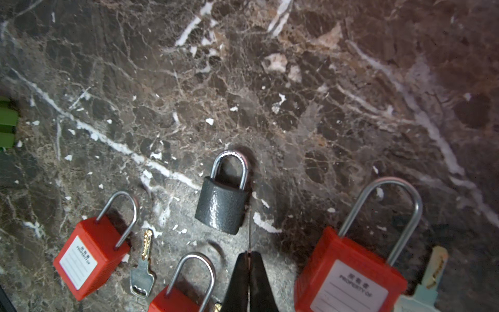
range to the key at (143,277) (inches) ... 5.6
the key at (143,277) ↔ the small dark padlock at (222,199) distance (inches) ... 3.9
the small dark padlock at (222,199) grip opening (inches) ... 1.2
